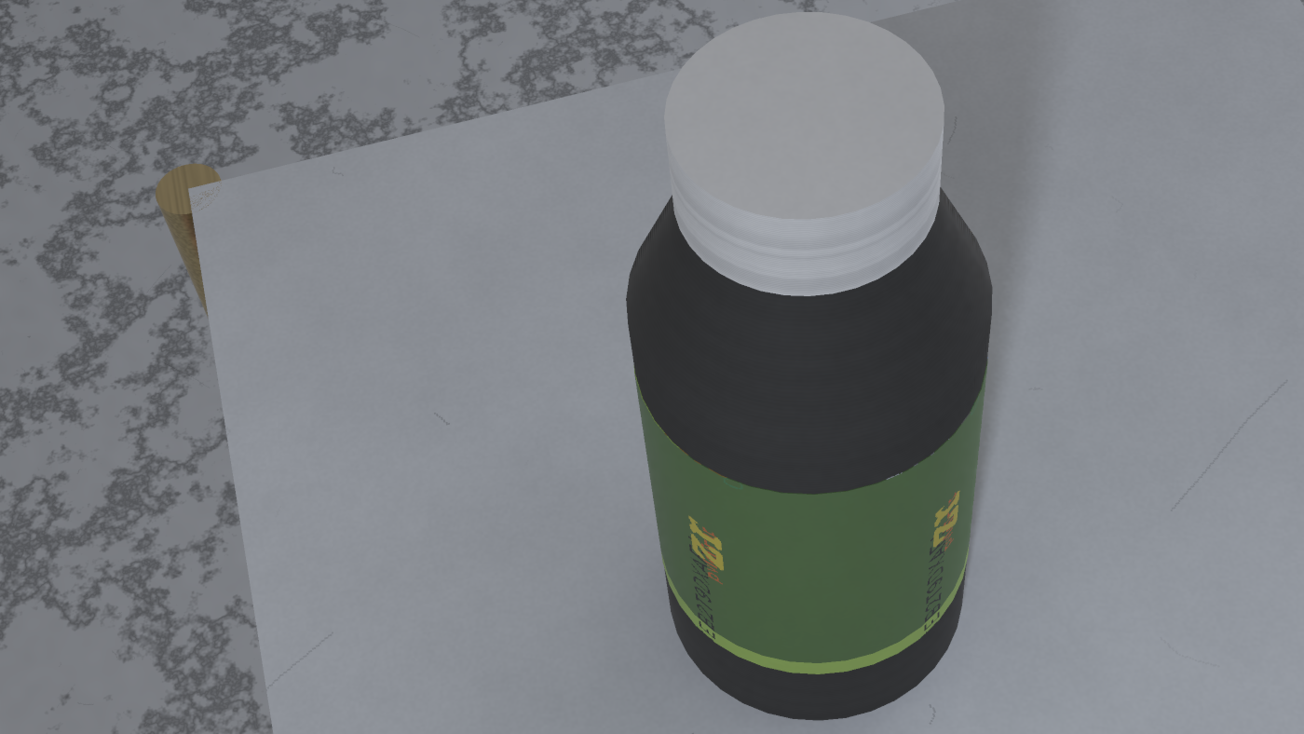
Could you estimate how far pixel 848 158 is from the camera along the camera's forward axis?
0.207 metres

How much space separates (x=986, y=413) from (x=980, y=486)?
0.014 meters

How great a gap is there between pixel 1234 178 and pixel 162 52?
6.648 feet

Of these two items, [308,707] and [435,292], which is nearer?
[308,707]

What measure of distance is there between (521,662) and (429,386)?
54 mm

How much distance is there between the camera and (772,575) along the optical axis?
0.251 metres

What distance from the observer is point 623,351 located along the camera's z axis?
325 mm

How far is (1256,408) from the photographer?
309 mm

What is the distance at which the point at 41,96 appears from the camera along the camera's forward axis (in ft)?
7.225

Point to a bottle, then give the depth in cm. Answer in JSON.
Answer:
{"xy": [810, 367], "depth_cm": 22.0}

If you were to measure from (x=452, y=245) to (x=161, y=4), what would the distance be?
2043 mm

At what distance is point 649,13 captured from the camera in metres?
2.202

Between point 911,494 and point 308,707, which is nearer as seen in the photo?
point 911,494

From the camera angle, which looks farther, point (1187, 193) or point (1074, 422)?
point (1187, 193)

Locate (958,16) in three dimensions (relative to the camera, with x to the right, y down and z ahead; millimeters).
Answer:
(56, -64, 363)

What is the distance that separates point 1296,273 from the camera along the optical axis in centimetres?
32.3

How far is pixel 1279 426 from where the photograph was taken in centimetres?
30.7

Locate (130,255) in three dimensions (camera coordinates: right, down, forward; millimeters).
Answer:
(-543, -116, 2057)
